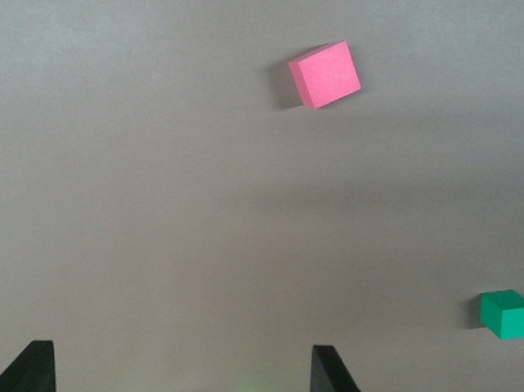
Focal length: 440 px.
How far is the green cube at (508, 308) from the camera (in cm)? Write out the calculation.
Real size ≈ 7.3 cm
Edges: (508, 290), (508, 338)
Apparent size = 338 - 290 = 48 px
Depth = focal length * real size / apparent size = 440 * 7.3 / 48 = 66.9 cm
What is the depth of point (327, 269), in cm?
65.0
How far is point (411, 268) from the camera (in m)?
0.651
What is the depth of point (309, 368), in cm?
70.2
